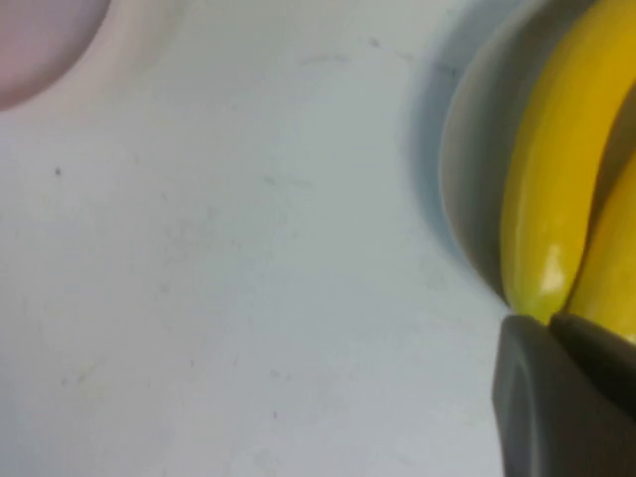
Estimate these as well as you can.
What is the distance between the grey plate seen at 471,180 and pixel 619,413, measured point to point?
Just about 221 mm.
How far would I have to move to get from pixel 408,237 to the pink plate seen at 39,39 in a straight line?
Somewhere around 217 mm.
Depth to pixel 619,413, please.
It's 81 mm away.
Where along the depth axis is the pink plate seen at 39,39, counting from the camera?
About 314 mm.
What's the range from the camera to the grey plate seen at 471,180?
The grey plate seen at 471,180 sits about 292 mm away.
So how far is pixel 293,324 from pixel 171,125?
approx 123 mm
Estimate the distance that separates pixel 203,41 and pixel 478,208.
My estimate is 161 mm.
